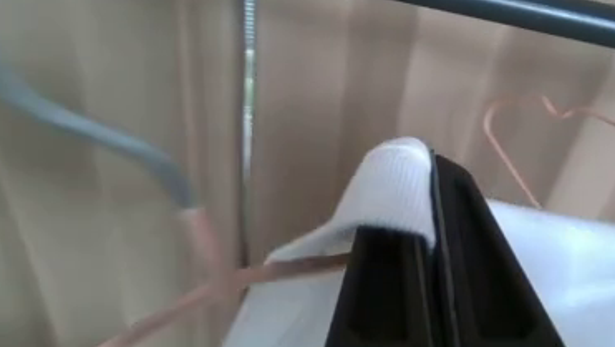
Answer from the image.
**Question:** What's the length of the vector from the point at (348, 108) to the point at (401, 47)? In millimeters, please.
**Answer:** Approx. 109 mm

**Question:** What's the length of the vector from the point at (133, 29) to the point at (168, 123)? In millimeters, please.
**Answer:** Approx. 131 mm

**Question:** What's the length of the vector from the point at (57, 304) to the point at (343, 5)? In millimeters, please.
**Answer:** Approx. 842 mm

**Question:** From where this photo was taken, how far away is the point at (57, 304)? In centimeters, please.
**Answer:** Approx. 110.3 cm

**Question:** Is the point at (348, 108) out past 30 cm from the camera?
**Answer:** Yes

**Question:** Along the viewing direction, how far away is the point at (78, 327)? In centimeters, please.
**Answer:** Approx. 114.3 cm

